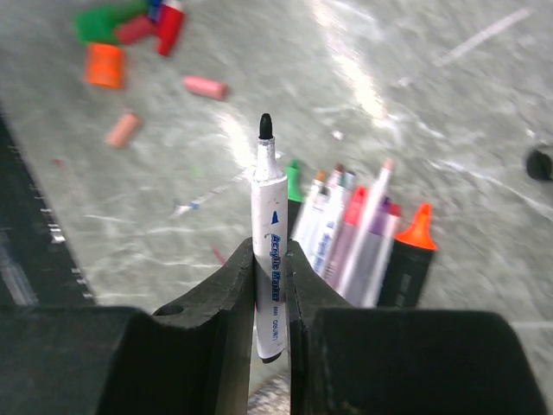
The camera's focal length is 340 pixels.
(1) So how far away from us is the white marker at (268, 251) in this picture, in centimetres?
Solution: 12.4 cm
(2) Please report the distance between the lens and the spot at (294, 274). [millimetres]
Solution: 101 mm
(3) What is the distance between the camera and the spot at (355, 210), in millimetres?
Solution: 231 mm
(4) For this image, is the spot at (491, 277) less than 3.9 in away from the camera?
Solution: nope
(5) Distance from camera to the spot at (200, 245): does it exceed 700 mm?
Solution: nope
